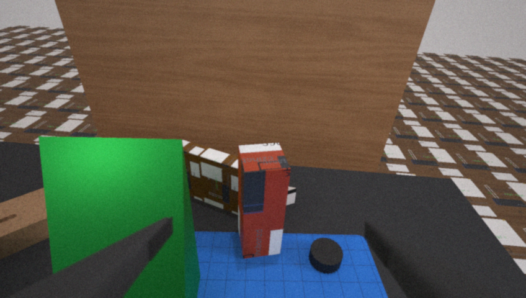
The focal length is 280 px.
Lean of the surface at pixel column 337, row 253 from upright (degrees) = 90
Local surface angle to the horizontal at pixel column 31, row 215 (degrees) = 0
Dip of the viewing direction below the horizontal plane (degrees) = 34
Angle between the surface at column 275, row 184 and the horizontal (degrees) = 90
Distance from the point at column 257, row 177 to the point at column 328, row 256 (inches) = 6
